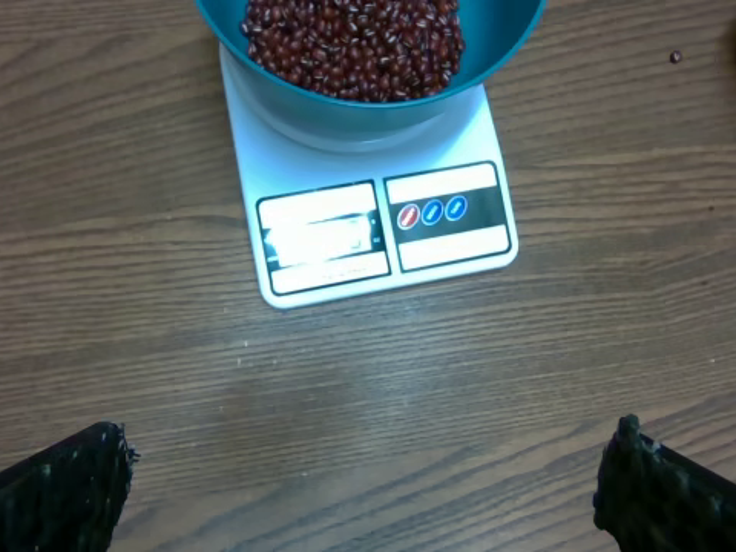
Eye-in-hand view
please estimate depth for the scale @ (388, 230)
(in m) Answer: Estimated at 0.286 m.
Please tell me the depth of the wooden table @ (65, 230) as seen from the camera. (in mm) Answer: That's 290 mm.
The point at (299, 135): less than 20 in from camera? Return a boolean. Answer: True
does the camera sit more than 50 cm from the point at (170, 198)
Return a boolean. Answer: False
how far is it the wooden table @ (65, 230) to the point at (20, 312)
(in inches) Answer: 2.0 in
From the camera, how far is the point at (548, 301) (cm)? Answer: About 30.6 cm.
